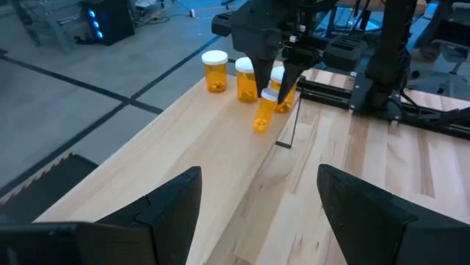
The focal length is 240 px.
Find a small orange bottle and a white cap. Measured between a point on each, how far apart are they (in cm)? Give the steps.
Small orange bottle: pixel (247, 93), depth ~ 41.5 cm
White cap: pixel (214, 57), depth ~ 41.4 cm
Difference in the image plane ~ 8.3 cm
Depth difference = 41.5 - 41.4 = 0.1 cm
Distance = sqrt(difference in the image plane**2 + depth difference**2) = sqrt(8.3**2 + 0.1**2) = 8.3 cm
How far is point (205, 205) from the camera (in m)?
0.28
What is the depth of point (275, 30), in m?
0.20
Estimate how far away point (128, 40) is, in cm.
307.9
